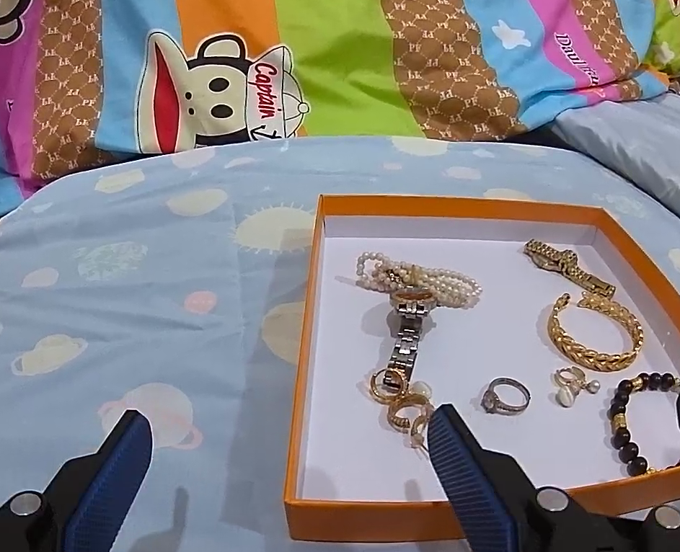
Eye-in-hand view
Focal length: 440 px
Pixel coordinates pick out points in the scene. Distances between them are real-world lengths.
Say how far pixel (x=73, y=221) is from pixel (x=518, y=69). 23.5 inches
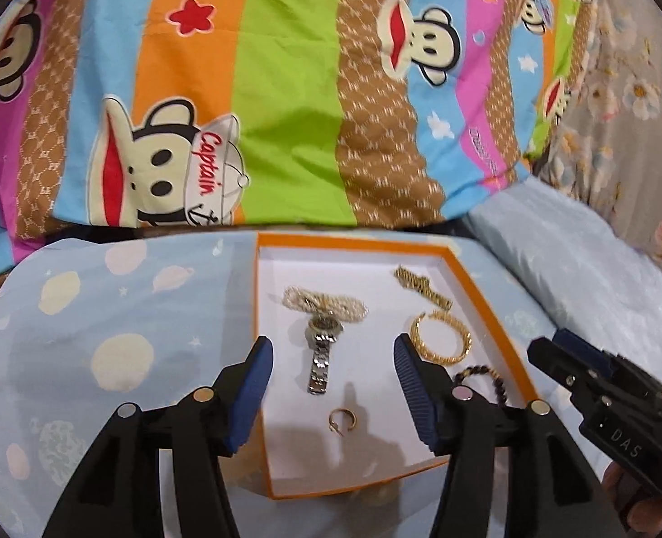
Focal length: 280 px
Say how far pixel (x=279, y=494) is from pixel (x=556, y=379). 6.7 inches
